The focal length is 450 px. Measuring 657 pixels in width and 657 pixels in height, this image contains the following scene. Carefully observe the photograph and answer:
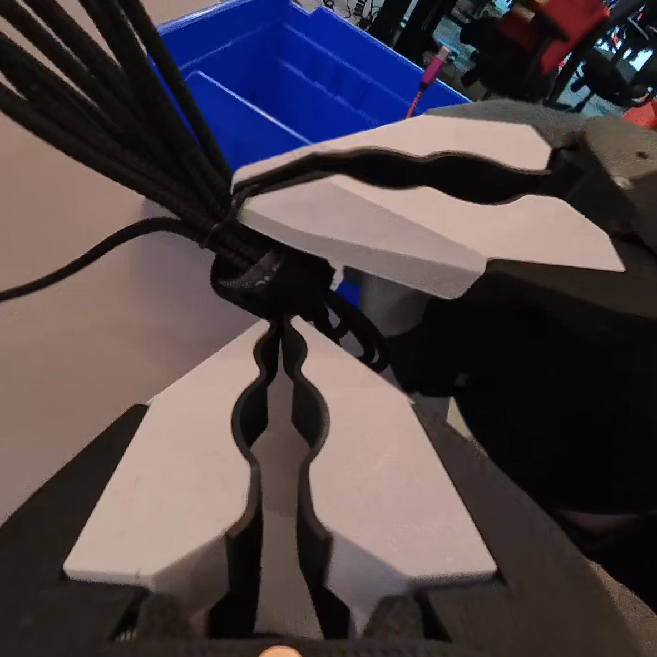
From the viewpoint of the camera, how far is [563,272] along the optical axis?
0.390 ft

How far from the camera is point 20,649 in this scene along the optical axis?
0.048 metres

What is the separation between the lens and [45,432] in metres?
0.197

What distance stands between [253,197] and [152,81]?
32mm

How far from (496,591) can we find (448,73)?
350.3 centimetres

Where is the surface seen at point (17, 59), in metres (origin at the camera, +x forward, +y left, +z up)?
(0.090, 0.063, 0.054)

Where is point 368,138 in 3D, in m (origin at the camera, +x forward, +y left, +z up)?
(0.128, -0.010, 0.050)

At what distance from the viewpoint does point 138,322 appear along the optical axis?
0.256m

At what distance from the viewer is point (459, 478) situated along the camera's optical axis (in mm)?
79

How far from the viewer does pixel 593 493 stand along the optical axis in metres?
0.205

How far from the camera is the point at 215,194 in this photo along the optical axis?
4.56 inches

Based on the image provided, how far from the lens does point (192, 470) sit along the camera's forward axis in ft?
0.248

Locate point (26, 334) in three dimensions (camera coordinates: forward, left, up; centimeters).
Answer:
(22.1, 16.0, -0.3)

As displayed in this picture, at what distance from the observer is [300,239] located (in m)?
0.116

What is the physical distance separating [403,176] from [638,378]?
118mm
